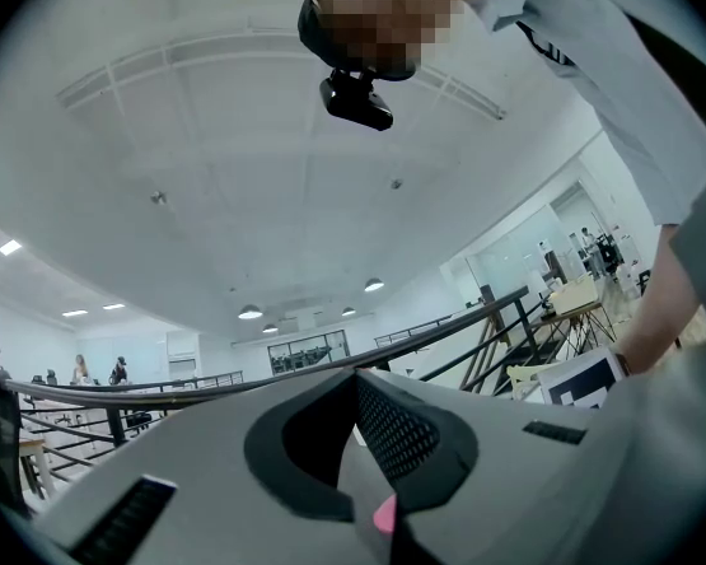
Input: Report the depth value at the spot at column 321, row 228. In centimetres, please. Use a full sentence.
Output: The distance from the camera to the spot at column 321, row 228 is 379.4 centimetres.
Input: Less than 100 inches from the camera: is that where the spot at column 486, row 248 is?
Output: No
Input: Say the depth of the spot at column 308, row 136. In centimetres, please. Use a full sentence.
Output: The range from the camera to the spot at column 308, row 136 is 203.0 centimetres.
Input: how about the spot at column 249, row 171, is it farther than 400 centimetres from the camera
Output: No
